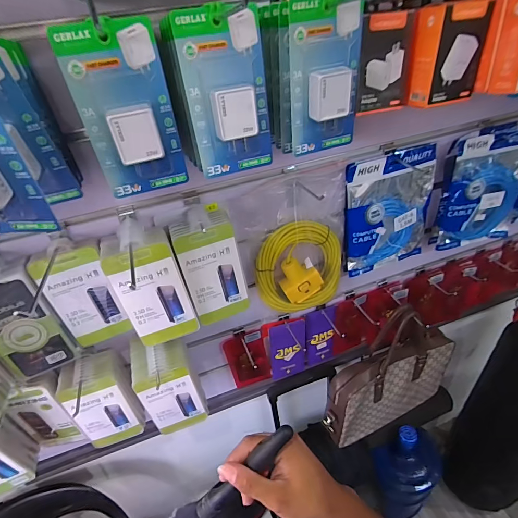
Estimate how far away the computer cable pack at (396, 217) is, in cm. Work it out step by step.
Endpoints: (436, 144), (348, 275)
Real size ~ 30.0 cm
Size in pixels = sqrt((436 - 348)**2 + (275 - 144)**2) = 158 px
Focal length ~ 330 px
Distance = focal length * real size / size in pixels = 330 * 30.0 / 158 = 62.7 cm
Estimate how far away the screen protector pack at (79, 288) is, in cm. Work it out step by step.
Endpoints: (61, 245), (103, 341)
Real size ~ 15.9 cm
Size in pixels = sqrt((103 - 61)**2 + (341 - 245)**2) = 105 px
Distance = focal length * real size / size in pixels = 330 * 15.9 / 105 = 50.0 cm
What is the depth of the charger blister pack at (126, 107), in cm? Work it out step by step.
Endpoints: (89, 19), (135, 195)
Real size ~ 17.4 cm
Size in pixels = sqrt((135 - 89)**2 + (195 - 19)**2) = 182 px
Distance = focal length * real size / size in pixels = 330 * 17.4 / 182 = 31.5 cm
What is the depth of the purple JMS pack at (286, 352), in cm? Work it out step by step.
Endpoints: (285, 320), (288, 376)
Real size ~ 13.0 cm
Size in pixels = sqrt((288 - 285)**2 + (376 - 320)**2) = 56 px
Distance = focal length * real size / size in pixels = 330 * 13.0 / 56 = 76.6 cm
